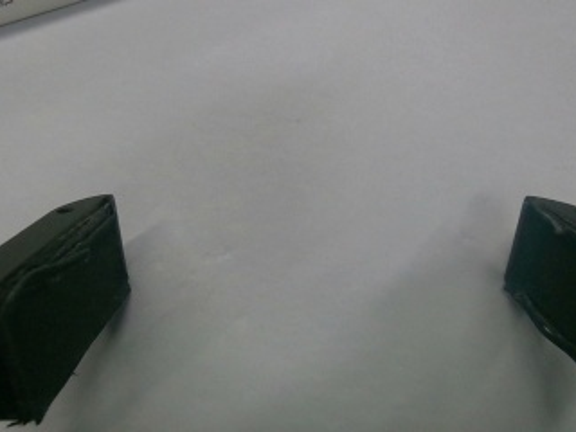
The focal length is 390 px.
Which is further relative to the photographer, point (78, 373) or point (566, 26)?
point (566, 26)

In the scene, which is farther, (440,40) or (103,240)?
(440,40)

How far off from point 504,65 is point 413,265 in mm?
76

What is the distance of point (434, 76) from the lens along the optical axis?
0.121 m

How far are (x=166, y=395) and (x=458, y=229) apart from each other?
0.081 m

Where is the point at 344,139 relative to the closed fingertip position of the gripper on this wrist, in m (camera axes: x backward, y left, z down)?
(0.000, -0.005, -0.024)

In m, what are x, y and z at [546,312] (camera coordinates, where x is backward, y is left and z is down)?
(-0.075, -0.051, 0.019)

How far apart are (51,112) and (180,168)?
4.4cm

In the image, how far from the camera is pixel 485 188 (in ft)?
0.347

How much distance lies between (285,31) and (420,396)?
113 mm

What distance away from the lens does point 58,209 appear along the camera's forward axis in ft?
0.252

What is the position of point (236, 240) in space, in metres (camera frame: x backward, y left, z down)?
(-0.100, 0.013, 0.006)

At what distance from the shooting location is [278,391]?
0.086 meters

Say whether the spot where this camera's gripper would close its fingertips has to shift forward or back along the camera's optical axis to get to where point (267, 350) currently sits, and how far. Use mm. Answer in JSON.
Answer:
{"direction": "back", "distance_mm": 22}

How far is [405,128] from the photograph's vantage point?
113 millimetres

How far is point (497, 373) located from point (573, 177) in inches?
2.36

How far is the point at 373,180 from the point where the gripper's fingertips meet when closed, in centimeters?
1.8

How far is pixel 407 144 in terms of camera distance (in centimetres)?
11.1

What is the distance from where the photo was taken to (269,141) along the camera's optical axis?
11.1cm

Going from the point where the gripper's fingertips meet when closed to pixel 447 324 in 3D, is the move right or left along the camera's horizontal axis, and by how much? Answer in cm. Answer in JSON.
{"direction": "right", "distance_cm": 2.7}

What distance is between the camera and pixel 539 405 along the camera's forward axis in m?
0.085

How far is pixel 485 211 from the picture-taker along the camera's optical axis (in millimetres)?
103

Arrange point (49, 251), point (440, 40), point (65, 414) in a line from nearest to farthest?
point (49, 251), point (65, 414), point (440, 40)

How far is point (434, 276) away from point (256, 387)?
0.050m

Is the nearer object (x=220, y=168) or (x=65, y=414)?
(x=65, y=414)

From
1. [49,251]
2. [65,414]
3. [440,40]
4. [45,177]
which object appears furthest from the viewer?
[440,40]

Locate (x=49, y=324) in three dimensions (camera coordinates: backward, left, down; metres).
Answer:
(-0.062, 0.038, 0.017)
